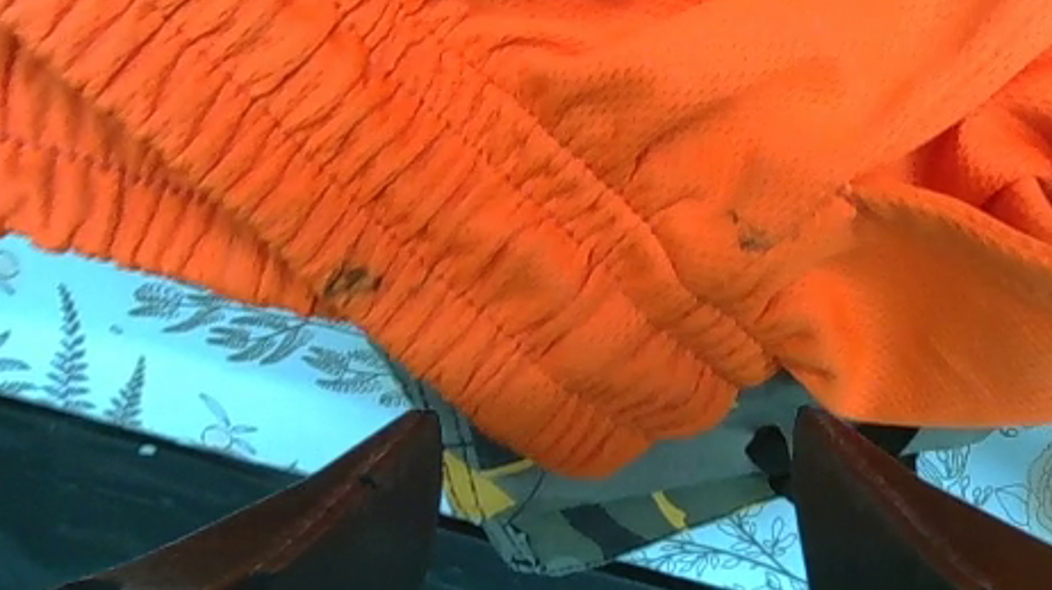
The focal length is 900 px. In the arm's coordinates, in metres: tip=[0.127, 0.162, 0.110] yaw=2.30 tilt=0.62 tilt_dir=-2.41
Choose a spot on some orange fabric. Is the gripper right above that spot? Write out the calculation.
Orange fabric: pixel (636, 85)
Going straight down, the gripper lands at: (617, 410)
Error right in the image: about 0.003 m
Error up in the image: about 0.056 m
Image right, in the arm's axes = (cos(yaw), sin(yaw)) = (cos(2.30), sin(2.30)) = (-0.666, 0.746)
Image up, in the arm's axes = (-sin(yaw), cos(yaw)) = (-0.746, -0.666)
Move = error right * image right + error up * image up = 0.003 * (-0.666, 0.746) + 0.056 * (-0.746, -0.666) = (-0.044, -0.035) m
Target = tip + move = (0.127, 0.162) + (-0.044, -0.035) = (0.083, 0.127) m
Length of the move = sqrt((-0.044)^2 + (-0.035)^2) = 0.056 m
Lined up (within 0.02 m)? 0.056 >= 0.02, so no
